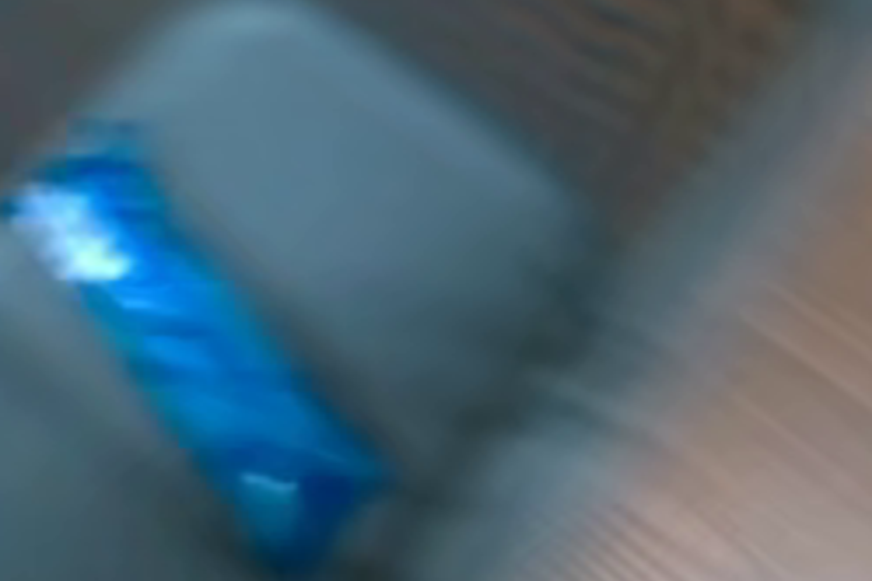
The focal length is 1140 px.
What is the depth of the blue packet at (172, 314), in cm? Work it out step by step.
True size ~ 20.4 cm
Opposite edges: (55, 160), (339, 533)
Apparent size = sqrt((339 - 55)**2 + (533 - 160)**2) = 469 px
Depth = focal length * true size / apparent size = 1140 * 20.4 / 469 = 49.6 cm
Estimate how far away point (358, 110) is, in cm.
51.9
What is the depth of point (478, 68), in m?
0.500
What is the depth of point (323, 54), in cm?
52.7
